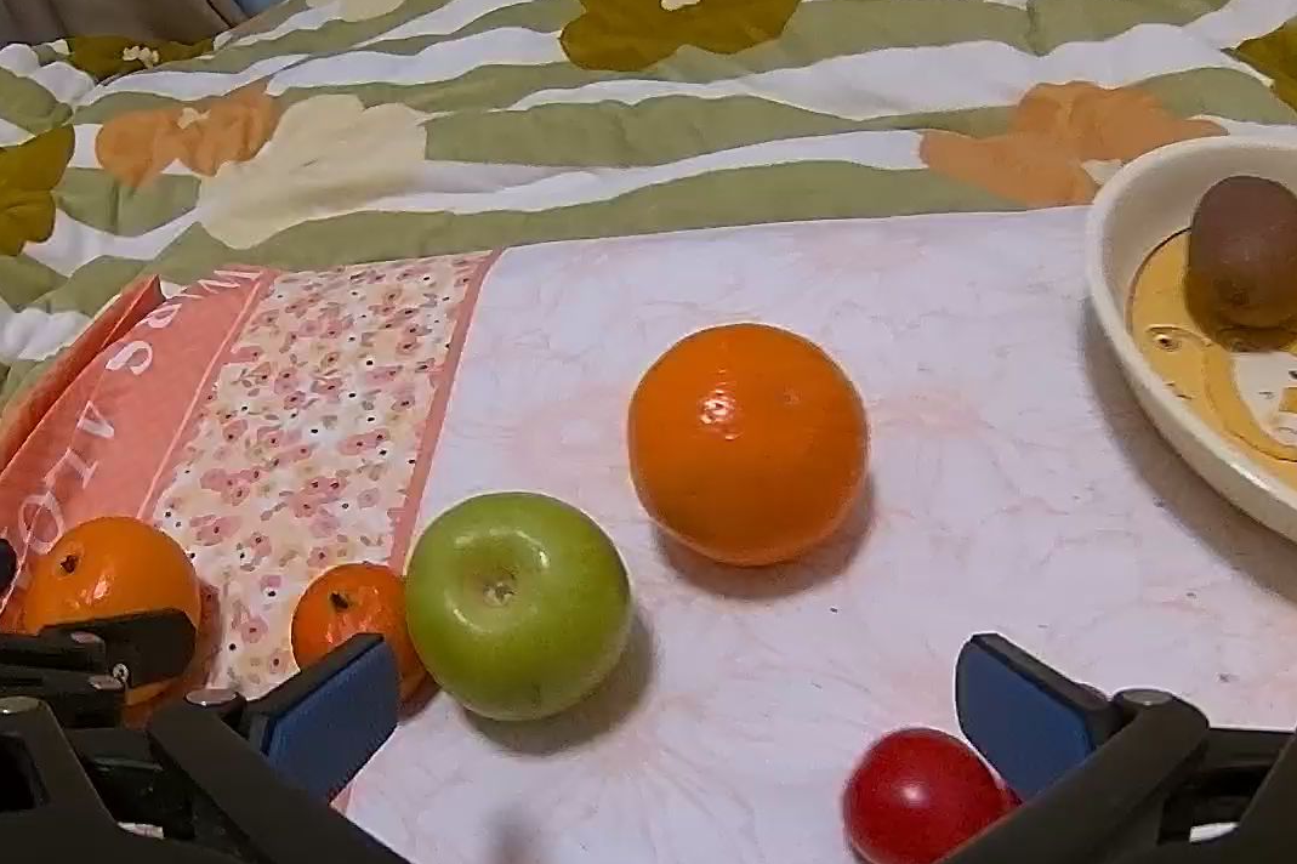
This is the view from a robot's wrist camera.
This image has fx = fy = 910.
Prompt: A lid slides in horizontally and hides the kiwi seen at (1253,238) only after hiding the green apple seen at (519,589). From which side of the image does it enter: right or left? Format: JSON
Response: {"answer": "left"}

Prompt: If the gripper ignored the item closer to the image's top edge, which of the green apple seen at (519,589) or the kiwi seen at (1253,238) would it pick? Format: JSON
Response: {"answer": "the green apple"}

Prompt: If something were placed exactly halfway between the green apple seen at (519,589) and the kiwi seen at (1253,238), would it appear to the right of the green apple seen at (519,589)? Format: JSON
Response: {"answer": "yes"}

